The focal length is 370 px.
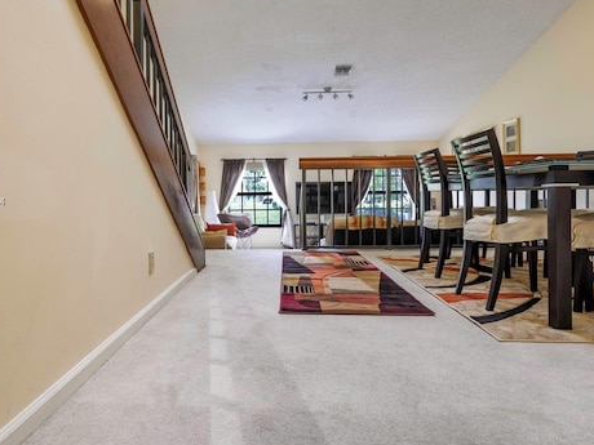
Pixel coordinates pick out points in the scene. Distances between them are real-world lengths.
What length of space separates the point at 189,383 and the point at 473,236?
1702 millimetres

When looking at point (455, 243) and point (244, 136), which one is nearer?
point (455, 243)

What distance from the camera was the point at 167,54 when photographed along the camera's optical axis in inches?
176

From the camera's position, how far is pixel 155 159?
180 cm

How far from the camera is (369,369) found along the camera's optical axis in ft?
4.34

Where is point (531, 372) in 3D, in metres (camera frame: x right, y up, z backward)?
(0.77, -0.49, -1.36)

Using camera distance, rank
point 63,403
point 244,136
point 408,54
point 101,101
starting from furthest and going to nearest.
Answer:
point 244,136, point 408,54, point 101,101, point 63,403

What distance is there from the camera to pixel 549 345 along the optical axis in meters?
1.60

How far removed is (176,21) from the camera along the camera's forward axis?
3.90 m

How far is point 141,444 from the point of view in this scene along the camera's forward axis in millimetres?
860

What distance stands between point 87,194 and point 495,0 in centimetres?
475

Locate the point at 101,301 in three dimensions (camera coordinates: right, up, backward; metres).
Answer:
(-0.72, -0.29, -1.28)

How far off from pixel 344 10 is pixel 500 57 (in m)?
2.54

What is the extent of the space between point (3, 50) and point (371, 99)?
607 cm

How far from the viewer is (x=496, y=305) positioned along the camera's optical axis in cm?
213

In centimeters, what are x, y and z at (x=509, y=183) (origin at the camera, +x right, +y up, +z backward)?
(113, 22, -212)

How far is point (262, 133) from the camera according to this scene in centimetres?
767

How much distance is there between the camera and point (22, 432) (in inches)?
32.5

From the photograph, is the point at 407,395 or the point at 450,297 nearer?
the point at 407,395

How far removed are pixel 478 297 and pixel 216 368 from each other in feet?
5.45

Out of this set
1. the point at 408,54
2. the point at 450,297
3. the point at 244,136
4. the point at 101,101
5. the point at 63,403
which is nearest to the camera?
the point at 63,403

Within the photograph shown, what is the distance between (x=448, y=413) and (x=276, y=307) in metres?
1.07

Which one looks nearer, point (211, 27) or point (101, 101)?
point (101, 101)
